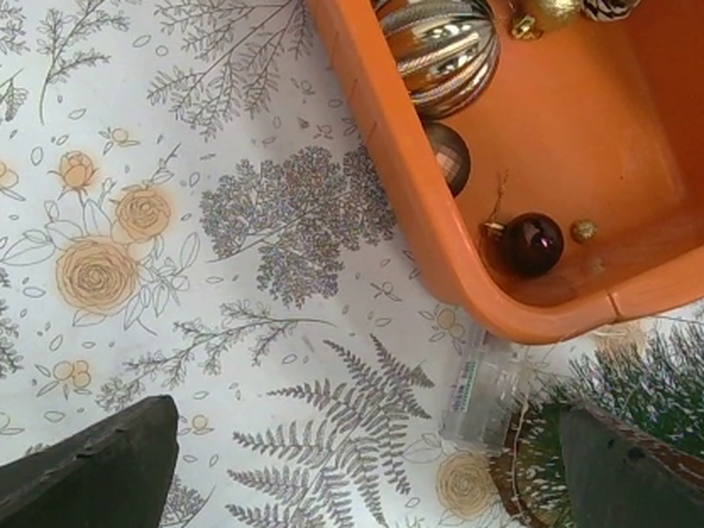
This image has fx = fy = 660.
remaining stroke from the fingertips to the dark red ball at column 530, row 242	8 inches
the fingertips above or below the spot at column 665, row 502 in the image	above
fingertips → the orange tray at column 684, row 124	16 inches
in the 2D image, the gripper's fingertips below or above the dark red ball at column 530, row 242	below
